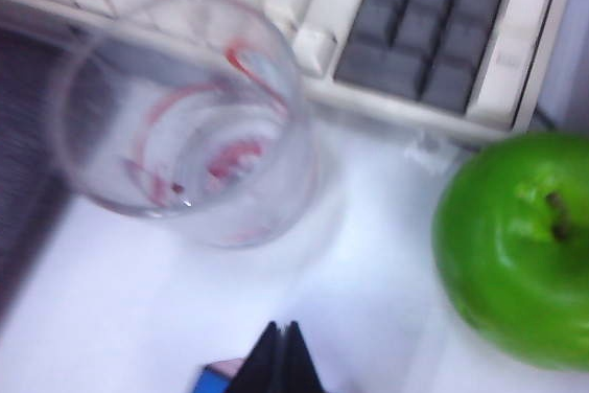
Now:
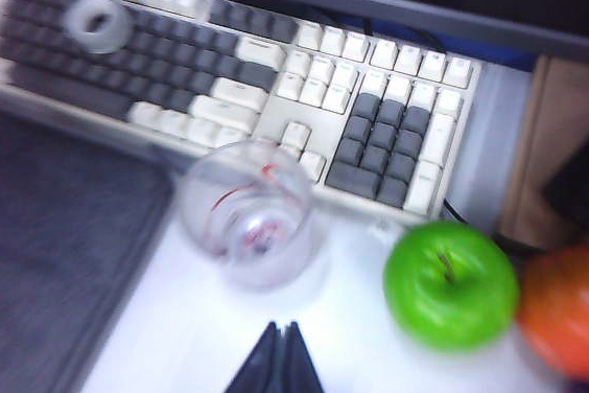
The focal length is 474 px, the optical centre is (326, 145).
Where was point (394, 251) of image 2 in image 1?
[453, 187]
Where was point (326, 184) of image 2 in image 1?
[336, 79]
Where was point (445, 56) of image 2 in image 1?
out of view
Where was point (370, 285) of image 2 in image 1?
[408, 240]
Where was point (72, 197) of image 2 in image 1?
out of view
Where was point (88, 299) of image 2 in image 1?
out of view
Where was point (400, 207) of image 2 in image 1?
[462, 112]
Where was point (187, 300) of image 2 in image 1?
[128, 261]
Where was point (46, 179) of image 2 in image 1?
out of view
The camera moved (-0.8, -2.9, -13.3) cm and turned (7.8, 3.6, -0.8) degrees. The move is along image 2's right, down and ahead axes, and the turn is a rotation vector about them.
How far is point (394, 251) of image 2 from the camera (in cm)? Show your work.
Same point in image 1: (453, 187)
Lens distortion: small
With the camera's turn undone = (453, 187) rotated by (-7.8, -3.6, 0.8) degrees = (423, 254)
Disparity in x = 423 − 394 = 29 px
Pixels from centre = 423 − 326 = 97 px
Depth = (focal length × move right − pixels from centre × move ahead) / disparity = (474 × (-0.8) − 97 × (-13.3)) / 29 = (-379.2 − (-1290.1)) / 29 = 910.9 / 29 = 31.4 cm
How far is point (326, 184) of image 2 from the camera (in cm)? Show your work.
Same point in image 1: (336, 79)
Lens distortion: small
With the camera's turn undone = (336, 79) rotated by (-7.8, -3.6, 0.8) degrees = (307, 144)
Disparity in y = 144 − 184 = -40 px
Pixels from centre = 144 − 145 = -1 px
Depth = (focal length × move down − pixels from centre × move ahead) / disparity = (474 × (-2.9) − (-1) × (-13.3)) / (-40) = (-1374.6 − 13.3) / (-40) = -1387.9 / (-40) = 34.7 cm
